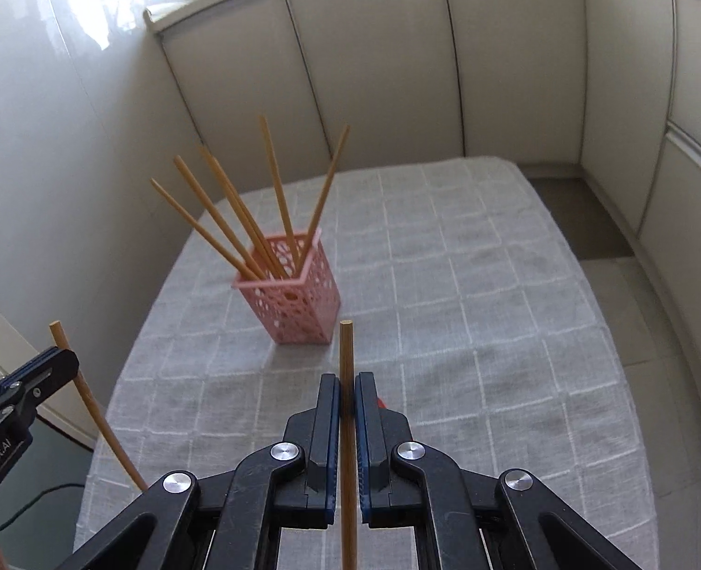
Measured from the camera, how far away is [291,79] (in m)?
0.80

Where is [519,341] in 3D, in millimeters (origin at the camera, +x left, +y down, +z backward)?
(-162, 53, -303)

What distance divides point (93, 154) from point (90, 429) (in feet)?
1.77

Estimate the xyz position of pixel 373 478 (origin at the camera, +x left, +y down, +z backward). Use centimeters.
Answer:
(-0.5, 3.8, -6.1)

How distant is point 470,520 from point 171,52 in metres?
1.10

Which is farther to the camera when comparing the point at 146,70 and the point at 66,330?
the point at 146,70

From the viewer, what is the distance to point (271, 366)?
1.138 feet

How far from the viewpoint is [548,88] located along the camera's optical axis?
73.0 cm

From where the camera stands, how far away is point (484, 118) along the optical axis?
0.83m

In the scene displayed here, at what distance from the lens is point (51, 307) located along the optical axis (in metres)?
0.45

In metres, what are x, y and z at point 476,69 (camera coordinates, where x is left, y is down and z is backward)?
(-0.327, -0.561, -0.733)

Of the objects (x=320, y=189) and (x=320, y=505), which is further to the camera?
(x=320, y=189)

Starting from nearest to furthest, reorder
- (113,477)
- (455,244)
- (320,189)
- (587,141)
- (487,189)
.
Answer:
(113,477)
(455,244)
(487,189)
(320,189)
(587,141)

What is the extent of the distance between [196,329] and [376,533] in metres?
0.32

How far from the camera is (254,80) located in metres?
0.80

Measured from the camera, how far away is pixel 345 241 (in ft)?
1.52

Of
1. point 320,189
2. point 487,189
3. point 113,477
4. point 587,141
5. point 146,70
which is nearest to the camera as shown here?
point 113,477

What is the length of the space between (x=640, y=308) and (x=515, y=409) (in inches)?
24.79

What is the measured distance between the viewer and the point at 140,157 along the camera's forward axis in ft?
2.25

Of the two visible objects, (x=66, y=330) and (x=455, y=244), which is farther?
(x=66, y=330)

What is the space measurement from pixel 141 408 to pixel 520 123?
3.485 ft

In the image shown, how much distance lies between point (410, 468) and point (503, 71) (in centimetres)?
97.3

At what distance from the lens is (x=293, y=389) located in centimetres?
32.4
